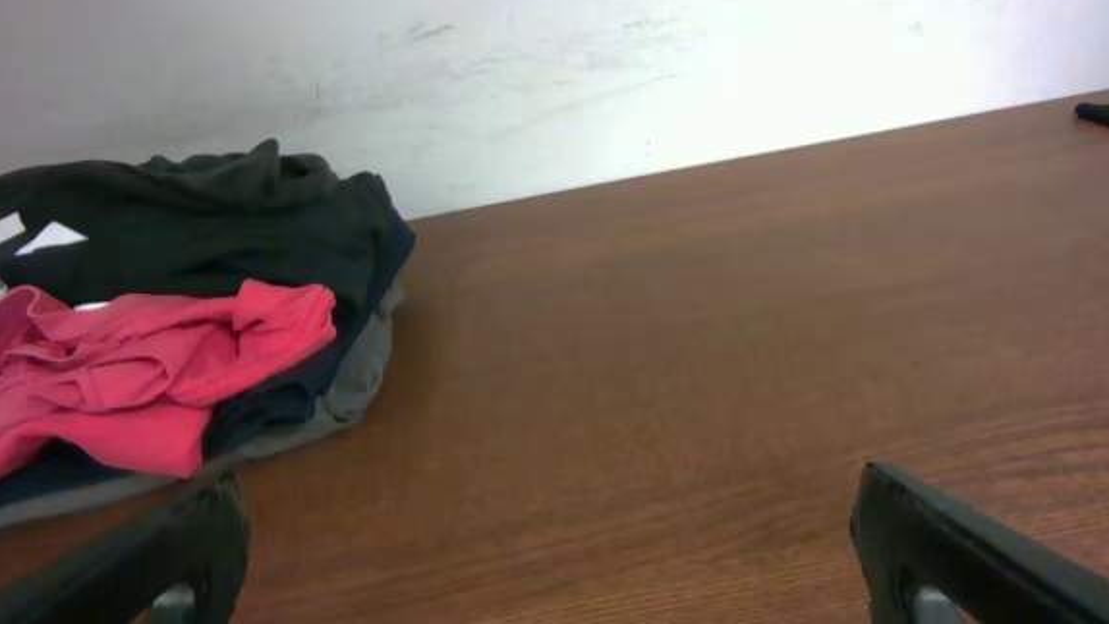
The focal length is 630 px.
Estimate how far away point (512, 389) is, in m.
0.383
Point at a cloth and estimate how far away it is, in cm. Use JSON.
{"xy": [103, 379], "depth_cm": 29.6}
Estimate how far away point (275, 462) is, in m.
0.361
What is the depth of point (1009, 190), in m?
0.491
